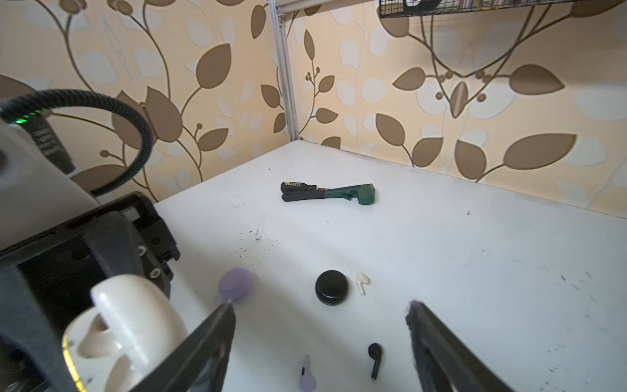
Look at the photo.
how much left or right till im lined up with the lilac earbud at column 305, row 366
Report lengths in centimeters. Answer in a sentence. The horizontal offset in the image from the tool tip to the lilac earbud at column 305, row 366 is 1.6 centimetres left.
how much left or right till im lined up with the white earbud at column 362, row 279
Report lengths in centimeters. Answer in a sentence. The horizontal offset in the image from the tool tip to the white earbud at column 362, row 279 is 6.6 centimetres right.
Moving forward 5 centimetres along where it's aimed, does the hand stay short of the lilac earbud at column 305, row 366? Yes
